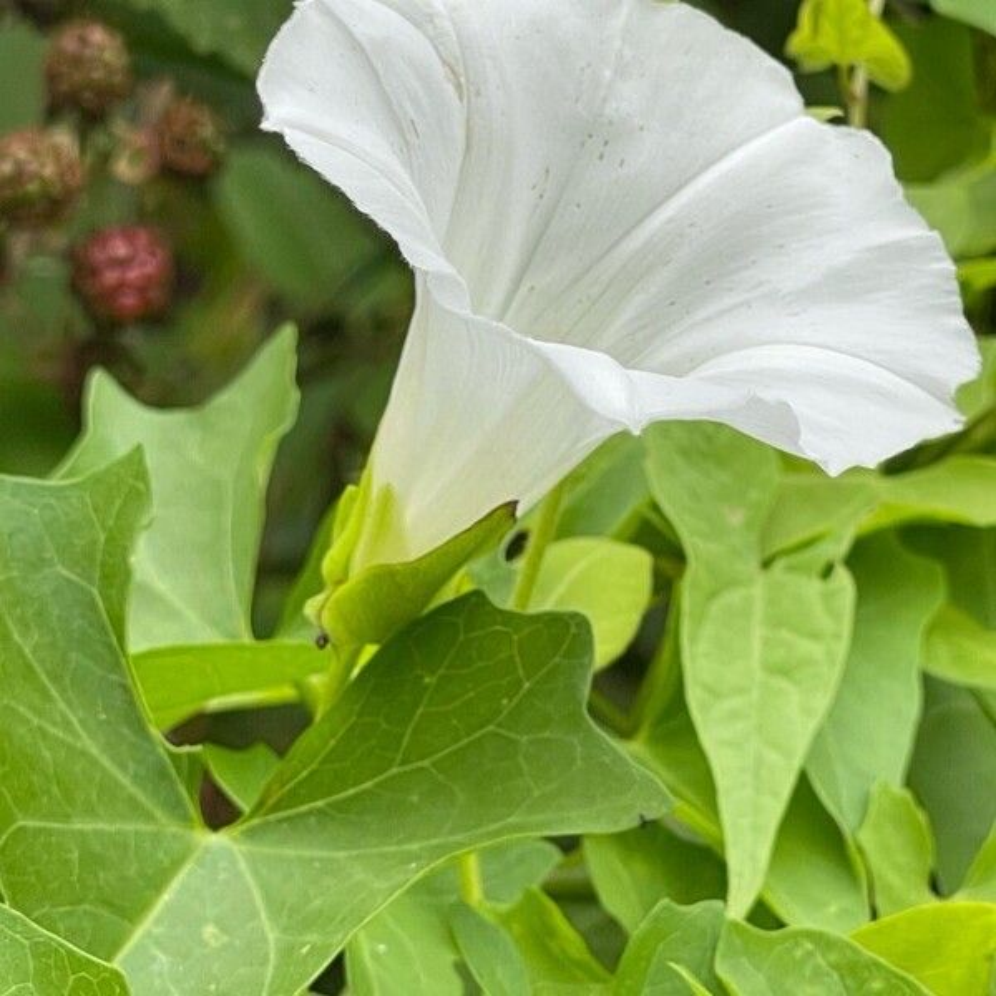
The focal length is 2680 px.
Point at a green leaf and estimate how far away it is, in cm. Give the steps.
Position in the image: (747, 633)
Opposite edges: (717, 427), (747, 908)
Size in the image = sqrt((747 - 717)^2 + (908 - 427)^2) = 482 px
Physical size: about 4.7 cm
Depth = focal length * physical size / size in the image = 2680 * 4.7 / 482 = 26.1 cm
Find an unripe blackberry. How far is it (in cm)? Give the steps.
Position in the image: (125, 274)
Opposite edges: (73, 263), (171, 284)
Size in the image = sqrt((171 - 73)^2 + (284 - 263)^2) = 100 px
Physical size: about 1.3 cm
Depth = focal length * physical size / size in the image = 2680 * 1.3 / 100 = 34.8 cm
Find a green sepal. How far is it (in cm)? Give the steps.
Position in the image: (394, 581)
Opposite edges: (314, 620), (513, 517)
Size in the image = sqrt((513 - 314)^2 + (620 - 517)^2) = 224 px
Physical size: about 2.0 cm
Depth = focal length * physical size / size in the image = 2680 * 2.0 / 224 = 23.9 cm
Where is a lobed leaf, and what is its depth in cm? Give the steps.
Position in the image: (195, 495)
Opposite edges: (178, 641), (274, 336)
Size in the image = sqrt((274 - 178)^2 + (641 - 336)^2) = 320 px
Physical size: about 3.5 cm
Depth = focal length * physical size / size in the image = 2680 * 3.5 / 320 = 29.3 cm
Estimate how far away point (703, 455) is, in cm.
27.9
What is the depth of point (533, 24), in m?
0.244
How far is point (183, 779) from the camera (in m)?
0.242
